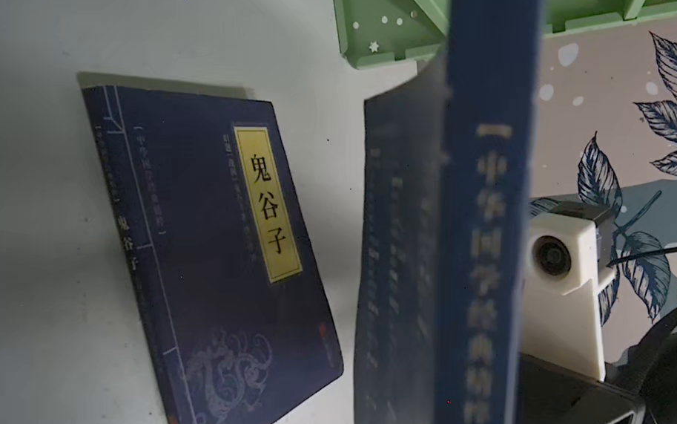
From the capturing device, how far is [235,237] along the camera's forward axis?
317 millimetres

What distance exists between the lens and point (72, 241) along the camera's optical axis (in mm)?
241

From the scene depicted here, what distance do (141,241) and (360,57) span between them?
0.331 meters

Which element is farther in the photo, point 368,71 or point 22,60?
point 368,71

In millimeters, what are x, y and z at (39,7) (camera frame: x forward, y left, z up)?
(246, 113, 73)

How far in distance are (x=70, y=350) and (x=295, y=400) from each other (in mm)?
142

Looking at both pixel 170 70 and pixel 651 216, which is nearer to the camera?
pixel 170 70

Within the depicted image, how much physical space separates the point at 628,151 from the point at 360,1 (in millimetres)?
460

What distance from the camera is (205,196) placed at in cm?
30.1

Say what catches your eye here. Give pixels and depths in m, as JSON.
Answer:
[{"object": "loose navy book", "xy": [214, 273], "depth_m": 0.299}]

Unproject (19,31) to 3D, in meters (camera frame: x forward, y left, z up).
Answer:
(0.237, 0.117, 0.062)

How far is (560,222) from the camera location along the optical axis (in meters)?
0.223

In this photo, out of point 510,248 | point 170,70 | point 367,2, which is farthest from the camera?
point 367,2

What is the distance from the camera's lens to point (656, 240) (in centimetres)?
67.8

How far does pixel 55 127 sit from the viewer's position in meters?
0.243

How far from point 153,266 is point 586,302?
211 mm

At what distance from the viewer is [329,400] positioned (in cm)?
42.1

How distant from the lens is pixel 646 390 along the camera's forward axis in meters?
0.255
